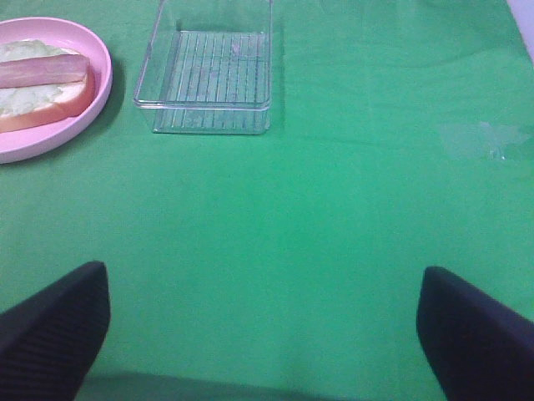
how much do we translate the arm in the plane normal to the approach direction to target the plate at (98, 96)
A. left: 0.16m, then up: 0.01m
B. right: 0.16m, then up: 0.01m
A
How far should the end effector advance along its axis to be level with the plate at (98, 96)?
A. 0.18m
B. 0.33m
B
